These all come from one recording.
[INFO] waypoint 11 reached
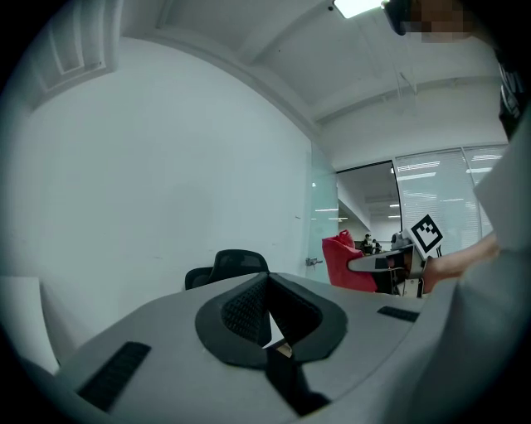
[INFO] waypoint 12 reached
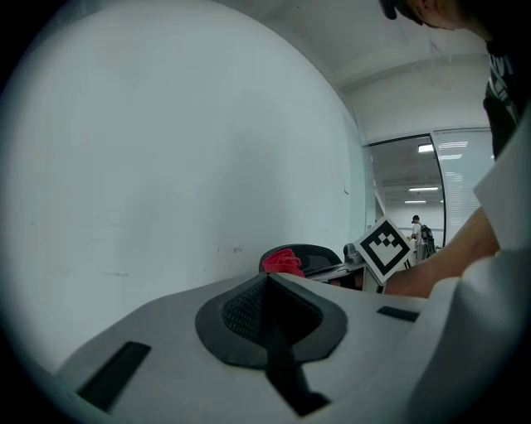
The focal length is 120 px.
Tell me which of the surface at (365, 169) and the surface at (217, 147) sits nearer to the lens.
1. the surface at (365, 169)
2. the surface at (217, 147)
2
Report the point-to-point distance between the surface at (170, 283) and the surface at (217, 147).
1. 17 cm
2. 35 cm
2
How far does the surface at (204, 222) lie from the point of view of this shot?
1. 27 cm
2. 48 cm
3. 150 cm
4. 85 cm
1
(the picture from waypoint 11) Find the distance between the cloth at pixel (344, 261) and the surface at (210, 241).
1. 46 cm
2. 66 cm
2
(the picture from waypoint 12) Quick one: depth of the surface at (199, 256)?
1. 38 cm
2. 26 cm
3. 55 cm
2
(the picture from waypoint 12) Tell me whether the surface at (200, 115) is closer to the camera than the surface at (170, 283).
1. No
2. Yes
1
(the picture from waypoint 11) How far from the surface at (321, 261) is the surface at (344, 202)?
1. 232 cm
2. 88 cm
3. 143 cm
1
